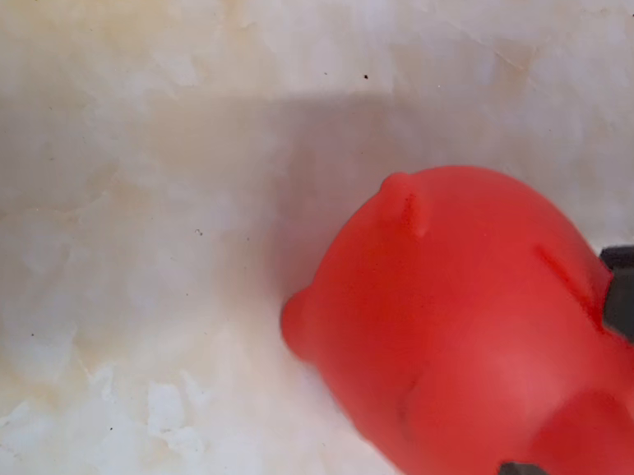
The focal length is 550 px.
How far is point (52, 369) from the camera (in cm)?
19.1
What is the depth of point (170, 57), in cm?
24.2
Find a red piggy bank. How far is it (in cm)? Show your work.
Position in the image: (464, 351)
Endpoints: (401, 470), (599, 260)
Apparent span = √((599 - 401)² + (470 - 260)²) = 289 px
Physical span ≈ 8.6 cm
Distance = focal length · physical span / apparent span = 550 · 8.6 / 289 = 16.4 cm
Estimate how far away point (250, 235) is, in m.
0.238
